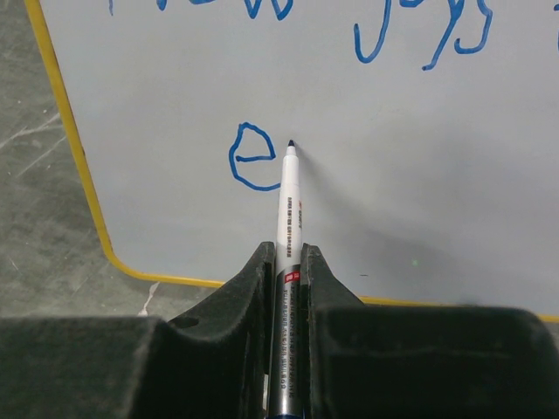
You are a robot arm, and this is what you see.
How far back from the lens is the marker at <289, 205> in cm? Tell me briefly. Roughly 15.1cm.
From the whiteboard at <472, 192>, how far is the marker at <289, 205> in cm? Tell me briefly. It comes to 11.5cm.
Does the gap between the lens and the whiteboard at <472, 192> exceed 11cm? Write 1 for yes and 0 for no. 1
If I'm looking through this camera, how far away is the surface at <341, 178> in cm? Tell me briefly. The depth is 20.6cm.
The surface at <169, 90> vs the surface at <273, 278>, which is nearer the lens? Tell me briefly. It looks like the surface at <273, 278> is nearer.
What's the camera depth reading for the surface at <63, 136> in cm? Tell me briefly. Its depth is about 32.2cm.
